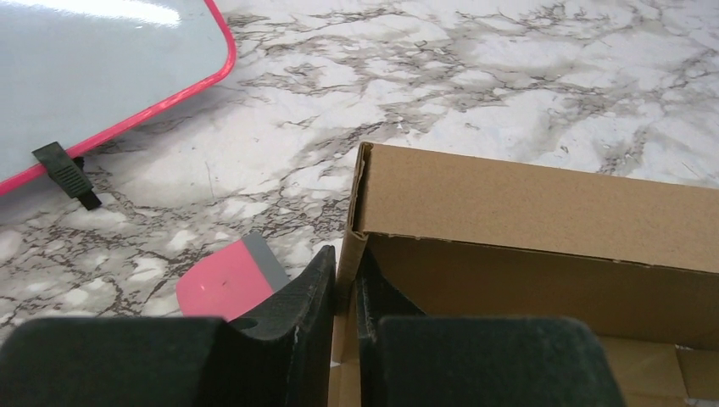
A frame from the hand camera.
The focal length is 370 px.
The picture puts the point at (530,158) at a depth of 291 mm.
The point at (568,95) has a depth from the camera of 343 mm.
Looking through the camera, the point at (247,23) is about 348 mm away.
